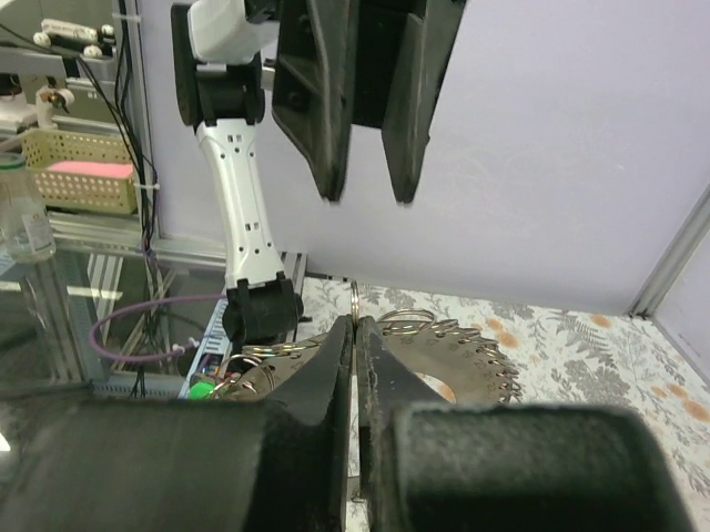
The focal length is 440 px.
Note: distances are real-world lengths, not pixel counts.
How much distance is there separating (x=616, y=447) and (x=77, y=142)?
1.244 metres

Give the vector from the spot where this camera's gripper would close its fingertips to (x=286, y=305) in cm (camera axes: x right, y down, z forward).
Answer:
(-8.6, 2.3, 37.2)

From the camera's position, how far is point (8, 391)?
507mm

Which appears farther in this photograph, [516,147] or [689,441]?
[516,147]

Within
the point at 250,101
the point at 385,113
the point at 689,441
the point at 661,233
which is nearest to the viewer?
the point at 385,113

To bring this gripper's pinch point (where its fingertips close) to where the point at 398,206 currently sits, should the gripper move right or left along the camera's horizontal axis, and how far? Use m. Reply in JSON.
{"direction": "right", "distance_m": 0.074}

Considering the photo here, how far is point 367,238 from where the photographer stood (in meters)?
0.842

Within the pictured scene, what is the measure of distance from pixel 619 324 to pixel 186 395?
78.0cm

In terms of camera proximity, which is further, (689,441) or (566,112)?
(566,112)

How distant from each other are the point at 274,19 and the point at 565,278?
775 millimetres

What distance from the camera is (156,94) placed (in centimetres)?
68.2

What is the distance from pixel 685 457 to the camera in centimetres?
59.0

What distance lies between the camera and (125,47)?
0.630 meters

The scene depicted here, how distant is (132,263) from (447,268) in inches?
23.22

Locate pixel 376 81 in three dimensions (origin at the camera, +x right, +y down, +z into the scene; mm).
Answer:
(8, -84, 191)

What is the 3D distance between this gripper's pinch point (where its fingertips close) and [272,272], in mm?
384

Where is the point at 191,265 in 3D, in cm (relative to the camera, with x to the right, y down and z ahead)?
(-30.9, -1.0, 80.0)

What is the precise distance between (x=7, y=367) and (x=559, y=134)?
874 millimetres

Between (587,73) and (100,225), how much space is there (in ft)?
2.945

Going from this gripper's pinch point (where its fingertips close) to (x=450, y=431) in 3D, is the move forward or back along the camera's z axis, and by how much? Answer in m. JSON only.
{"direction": "back", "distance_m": 0.116}

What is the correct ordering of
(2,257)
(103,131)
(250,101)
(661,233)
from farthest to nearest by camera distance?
(103,131) → (661,233) → (2,257) → (250,101)

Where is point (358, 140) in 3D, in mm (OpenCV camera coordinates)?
(0, -222, 735)

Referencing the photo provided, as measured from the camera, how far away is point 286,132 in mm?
186

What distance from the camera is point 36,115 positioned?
3.715 ft

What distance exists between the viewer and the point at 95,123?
3.826ft

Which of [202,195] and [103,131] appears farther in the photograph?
[103,131]

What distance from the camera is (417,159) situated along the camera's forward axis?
146mm
